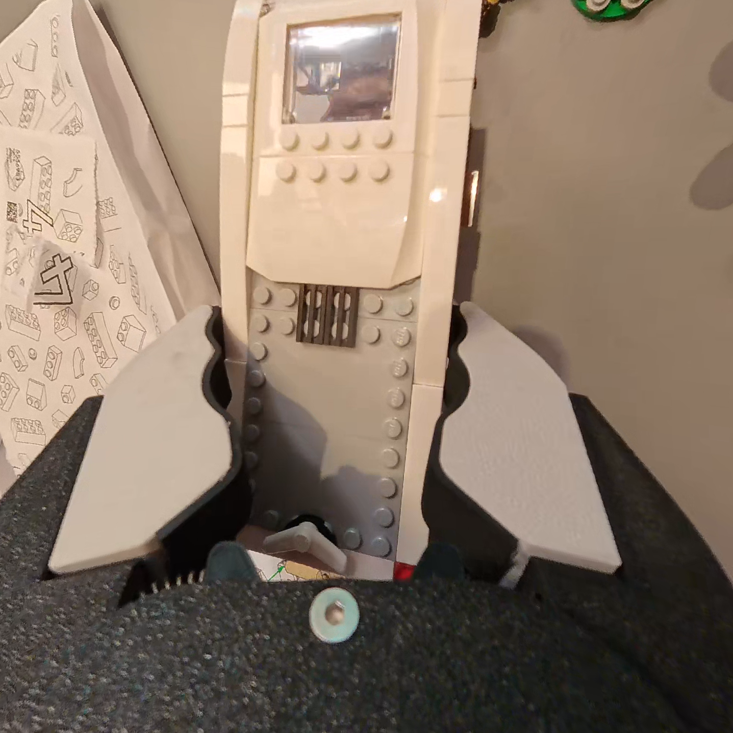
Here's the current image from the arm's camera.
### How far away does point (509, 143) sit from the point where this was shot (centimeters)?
Approx. 17cm

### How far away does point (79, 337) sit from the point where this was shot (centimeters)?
Approx. 22cm

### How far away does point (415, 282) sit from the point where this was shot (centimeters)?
Approx. 10cm

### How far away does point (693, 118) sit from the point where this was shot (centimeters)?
Approx. 16cm

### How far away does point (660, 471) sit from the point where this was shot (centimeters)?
Approx. 19cm

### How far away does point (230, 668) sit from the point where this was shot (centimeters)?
Approx. 5cm

